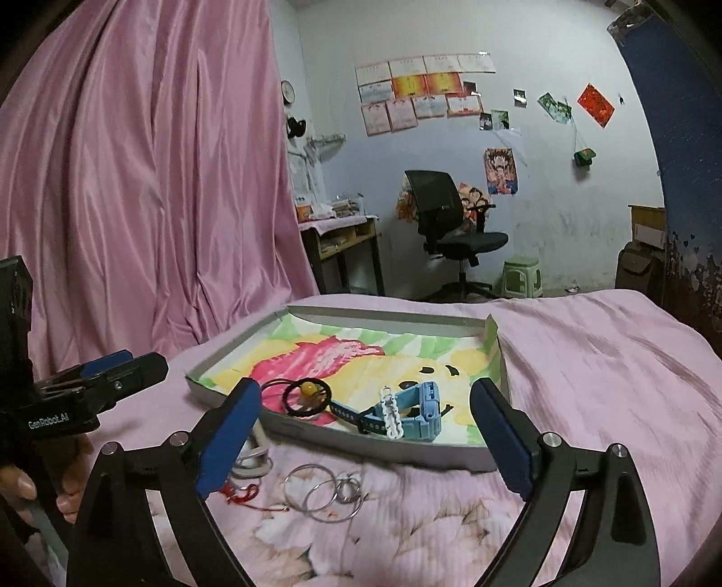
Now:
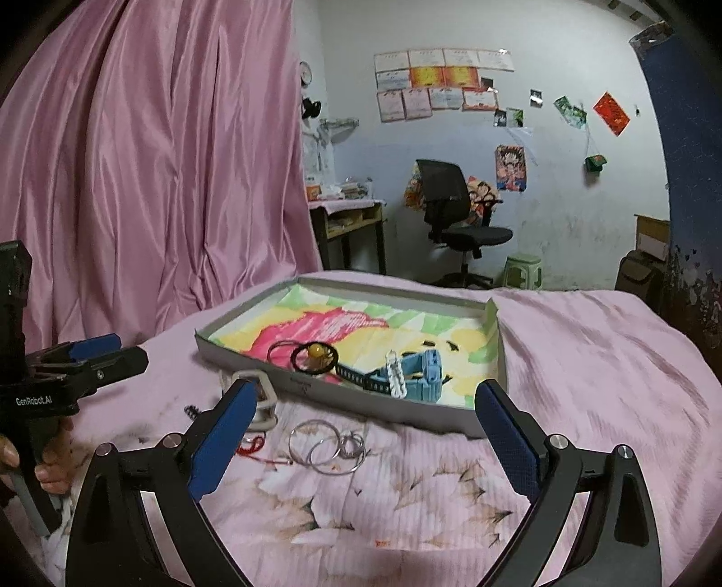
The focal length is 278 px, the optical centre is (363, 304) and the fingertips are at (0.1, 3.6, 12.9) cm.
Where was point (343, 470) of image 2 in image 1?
[340, 517]
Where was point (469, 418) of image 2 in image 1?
[473, 454]
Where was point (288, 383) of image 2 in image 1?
[280, 426]
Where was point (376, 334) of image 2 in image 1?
[371, 364]
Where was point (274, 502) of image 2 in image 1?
[270, 553]
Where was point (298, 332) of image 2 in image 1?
[291, 367]
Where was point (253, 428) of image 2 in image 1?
[247, 475]
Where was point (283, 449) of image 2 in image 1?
[278, 496]
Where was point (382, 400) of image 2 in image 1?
[378, 441]
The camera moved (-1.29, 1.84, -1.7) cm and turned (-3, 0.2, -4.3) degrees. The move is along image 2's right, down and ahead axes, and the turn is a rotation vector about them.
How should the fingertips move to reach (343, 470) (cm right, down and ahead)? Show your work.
Match in image 1: (340, 517)
Lens distortion: too large to triangulate
Depth by eye ≈ 17.6 cm
Right of the camera ≈ -1.4 cm
Down from the camera ≈ 12.2 cm
Offset = (right, down, depth) - fingertips = (-1.4, 12.2, 17.6) - (0.1, 3.6, 12.9) = (-1.5, 8.6, 4.7) cm
If I closed now, would that point be between the fingertips? no
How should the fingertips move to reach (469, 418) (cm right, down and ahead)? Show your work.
Match in image 1: (473, 454)
Lens distortion: too large to triangulate
Depth by eye ≈ 19.8 cm
Right of the camera ≈ 8.6 cm
Down from the camera ≈ 9.2 cm
Offset = (right, down, depth) - fingertips = (8.6, 9.2, 19.8) - (0.1, 3.6, 12.9) = (8.5, 5.6, 6.9) cm
If I closed now, would that point be between the fingertips? no
